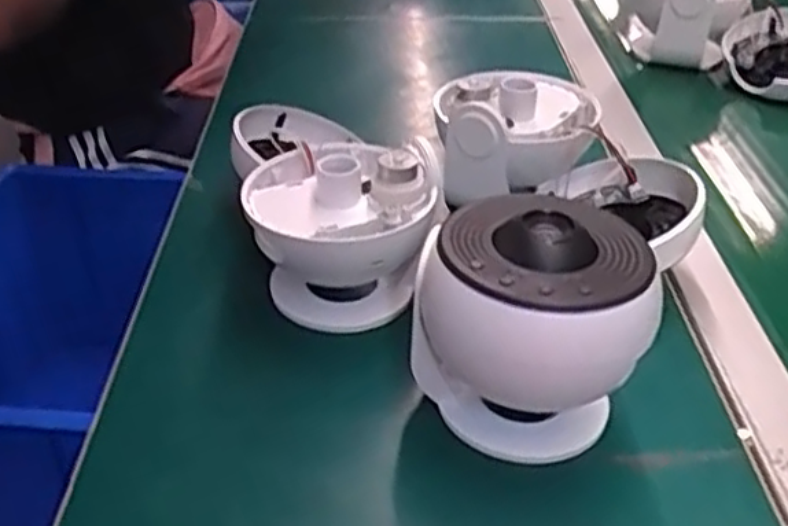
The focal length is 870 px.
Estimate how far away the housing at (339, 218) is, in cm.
55.6
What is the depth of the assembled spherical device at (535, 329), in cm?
45.4
